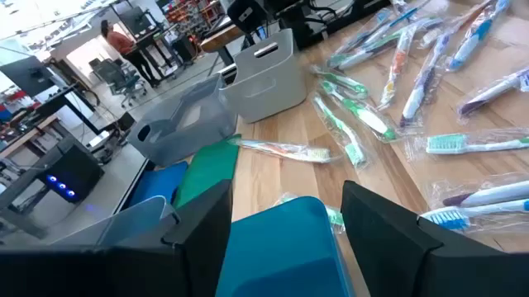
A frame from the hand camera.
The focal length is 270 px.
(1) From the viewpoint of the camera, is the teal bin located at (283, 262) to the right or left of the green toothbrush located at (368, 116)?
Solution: left
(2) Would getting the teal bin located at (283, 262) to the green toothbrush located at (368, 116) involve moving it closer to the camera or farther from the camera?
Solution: farther
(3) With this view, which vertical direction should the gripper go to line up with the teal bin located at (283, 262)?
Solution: down
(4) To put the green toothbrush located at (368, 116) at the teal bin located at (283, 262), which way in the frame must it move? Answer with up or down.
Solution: down
